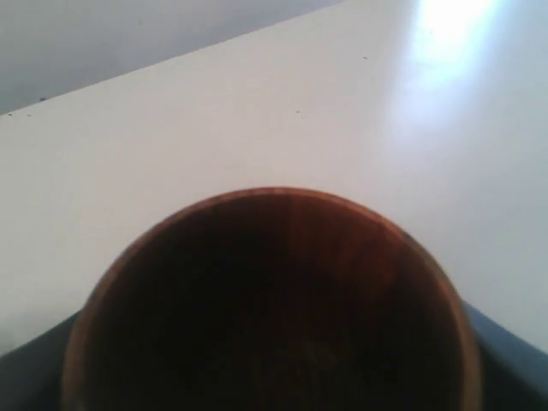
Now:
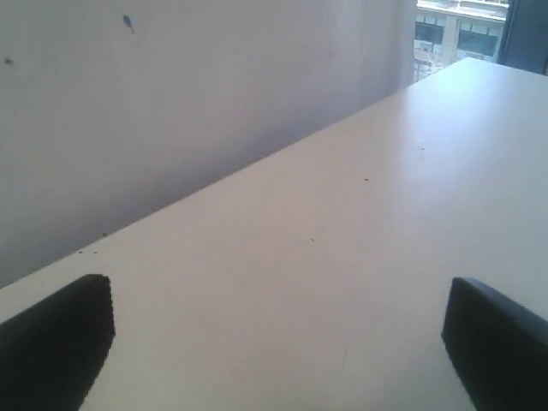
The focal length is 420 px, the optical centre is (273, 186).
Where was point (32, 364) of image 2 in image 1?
on the gripper
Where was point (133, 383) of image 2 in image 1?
[75, 254]
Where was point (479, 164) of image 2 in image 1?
[501, 53]
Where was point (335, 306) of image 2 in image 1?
[329, 185]
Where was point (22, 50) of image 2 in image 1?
out of view
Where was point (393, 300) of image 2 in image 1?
[399, 181]
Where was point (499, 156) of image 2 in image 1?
[523, 47]
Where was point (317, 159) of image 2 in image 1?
[312, 43]
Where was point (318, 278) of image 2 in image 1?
[311, 157]
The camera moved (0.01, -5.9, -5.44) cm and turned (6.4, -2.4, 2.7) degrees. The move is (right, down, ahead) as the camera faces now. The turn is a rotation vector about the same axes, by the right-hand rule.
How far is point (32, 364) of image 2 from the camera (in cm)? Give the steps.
Match in image 1: it moves with the camera, so can't triangulate
Depth ≈ 8.3 cm
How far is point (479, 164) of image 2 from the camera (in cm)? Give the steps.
Match in image 1: (501, 53)
Lens distortion: small
With the camera's turn undone = (501, 53) rotated by (-6.4, 2.4, -2.7) degrees = (512, 90)
Disparity in y = 90 - 164 = -74 px
Pixels from centre = 90 - 186 = -96 px
Depth = (focal length × move down - pixels from centre × move ahead) / disparity = (420 × (-5.9) - (-96) × (-5.44)) / (-74) = (-2478 - 522.24) / (-74) = -3000.24 / (-74) = 40.5 cm
